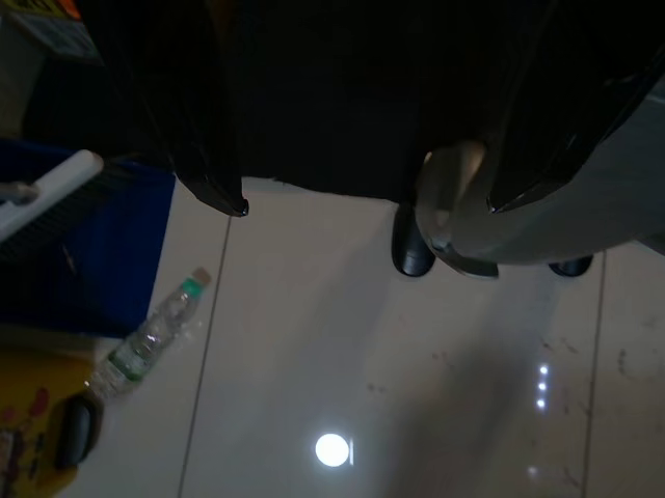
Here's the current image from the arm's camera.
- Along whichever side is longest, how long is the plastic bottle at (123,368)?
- Roughly 213 millimetres.
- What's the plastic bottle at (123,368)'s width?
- Roughly 48 millimetres.
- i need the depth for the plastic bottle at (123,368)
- Roughly 594 millimetres.
